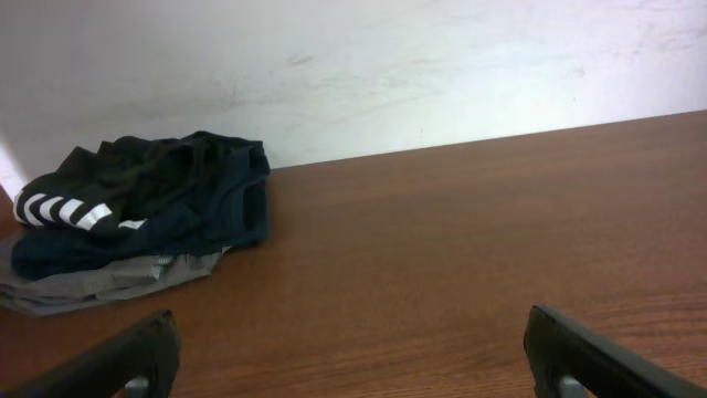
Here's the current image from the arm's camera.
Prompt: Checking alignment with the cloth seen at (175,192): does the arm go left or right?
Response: Looks like left.

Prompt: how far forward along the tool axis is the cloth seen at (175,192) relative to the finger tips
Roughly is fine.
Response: That'd be 29 centimetres.

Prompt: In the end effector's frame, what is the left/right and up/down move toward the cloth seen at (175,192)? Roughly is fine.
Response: Go 20 centimetres left and 9 centimetres down.

